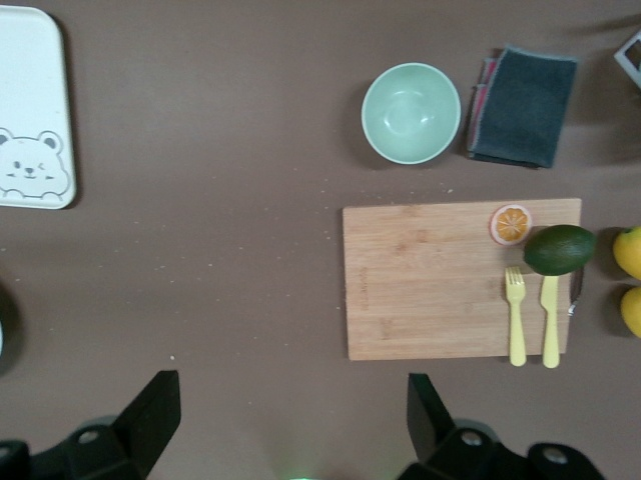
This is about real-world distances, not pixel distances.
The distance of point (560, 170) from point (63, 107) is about 69.5 cm.
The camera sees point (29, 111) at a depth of 54.0 cm.
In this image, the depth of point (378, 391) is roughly 62.2 cm.
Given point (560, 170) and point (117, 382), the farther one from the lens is point (117, 382).
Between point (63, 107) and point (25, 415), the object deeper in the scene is point (25, 415).
